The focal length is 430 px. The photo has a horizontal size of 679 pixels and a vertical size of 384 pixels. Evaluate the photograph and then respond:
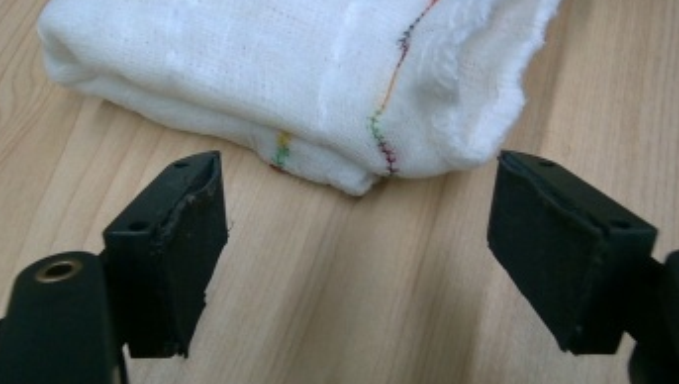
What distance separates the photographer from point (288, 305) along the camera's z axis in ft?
0.41

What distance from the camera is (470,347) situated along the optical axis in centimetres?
11.7

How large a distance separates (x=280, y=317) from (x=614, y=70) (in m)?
0.14

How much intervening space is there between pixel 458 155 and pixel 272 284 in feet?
0.21

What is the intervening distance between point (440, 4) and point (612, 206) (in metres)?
0.08

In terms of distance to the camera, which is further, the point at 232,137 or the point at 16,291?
the point at 232,137

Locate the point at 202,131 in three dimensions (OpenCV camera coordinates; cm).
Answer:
(-4.6, -2.0, 14.4)

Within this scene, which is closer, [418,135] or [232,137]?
[418,135]

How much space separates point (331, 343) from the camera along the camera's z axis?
0.391ft

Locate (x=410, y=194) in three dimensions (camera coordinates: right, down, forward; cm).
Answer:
(2.2, 0.1, 13.6)

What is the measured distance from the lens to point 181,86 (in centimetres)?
12.9

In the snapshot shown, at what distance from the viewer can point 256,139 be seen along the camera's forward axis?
0.454 ft

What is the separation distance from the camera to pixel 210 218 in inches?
3.66

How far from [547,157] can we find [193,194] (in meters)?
0.11

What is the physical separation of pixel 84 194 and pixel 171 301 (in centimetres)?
9.3

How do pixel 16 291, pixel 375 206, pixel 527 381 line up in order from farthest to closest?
pixel 375 206 > pixel 527 381 > pixel 16 291

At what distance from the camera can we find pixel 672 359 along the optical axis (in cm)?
6.5

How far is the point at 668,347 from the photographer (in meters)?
0.07

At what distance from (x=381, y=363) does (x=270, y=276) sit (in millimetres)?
40

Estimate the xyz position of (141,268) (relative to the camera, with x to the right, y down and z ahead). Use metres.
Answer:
(-0.033, 0.013, 0.070)

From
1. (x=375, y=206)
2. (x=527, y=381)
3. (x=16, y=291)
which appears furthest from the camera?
(x=375, y=206)

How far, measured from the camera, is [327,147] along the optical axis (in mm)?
130

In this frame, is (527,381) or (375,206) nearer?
(527,381)
